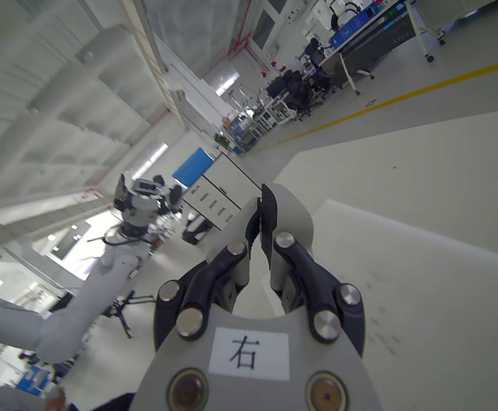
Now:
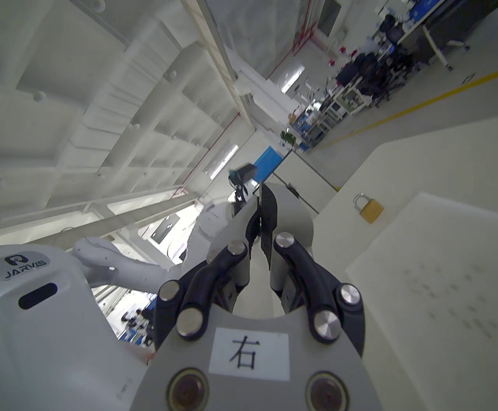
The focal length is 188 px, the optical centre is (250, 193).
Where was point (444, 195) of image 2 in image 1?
[349, 205]
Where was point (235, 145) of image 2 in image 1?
[164, 144]
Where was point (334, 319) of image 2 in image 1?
on the gripper
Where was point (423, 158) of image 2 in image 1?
[331, 168]
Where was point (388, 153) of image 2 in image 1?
[304, 162]
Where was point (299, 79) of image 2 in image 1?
[234, 85]
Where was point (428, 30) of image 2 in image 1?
[343, 58]
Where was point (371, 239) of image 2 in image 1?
hidden
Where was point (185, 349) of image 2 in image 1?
on the gripper
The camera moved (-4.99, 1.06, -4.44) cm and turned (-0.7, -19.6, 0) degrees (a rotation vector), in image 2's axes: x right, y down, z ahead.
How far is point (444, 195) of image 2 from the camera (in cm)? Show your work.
In image 1: (349, 205)
Lens distortion: too large to triangulate
Depth by eye ≈ 27.4 cm
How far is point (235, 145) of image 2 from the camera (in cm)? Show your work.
In image 1: (164, 144)
Lens distortion: small
With the camera's turn undone = (164, 144) rotated by (0.7, 19.6, 0) degrees = (233, 146)
Shift in x = 233 - 235 = -2 px, too small to triangulate
Depth by eye ≈ 613.0 cm
